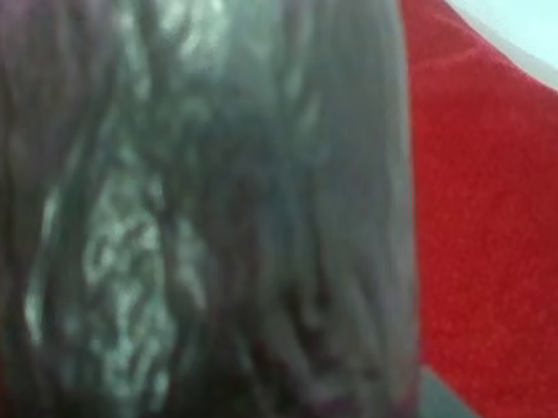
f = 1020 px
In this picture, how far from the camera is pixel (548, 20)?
Along the camera's viewing axis, pixel (548, 20) is 477 millimetres out.
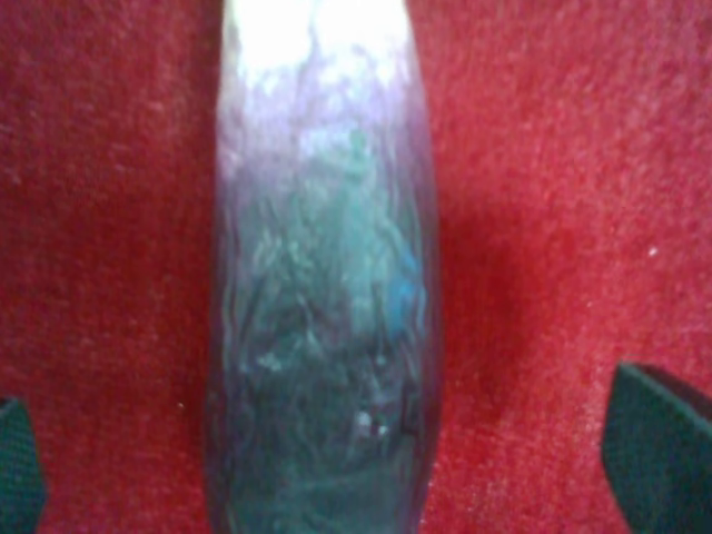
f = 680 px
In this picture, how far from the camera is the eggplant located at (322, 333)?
Along the camera's viewing axis, the eggplant located at (322, 333) is 113 millimetres out.
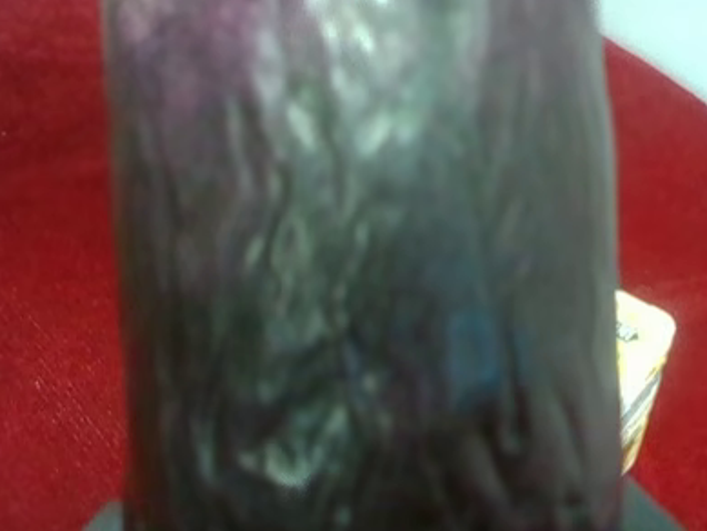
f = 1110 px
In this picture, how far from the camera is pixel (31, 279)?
Along the camera's viewing axis, pixel (31, 279) is 463 millimetres out.
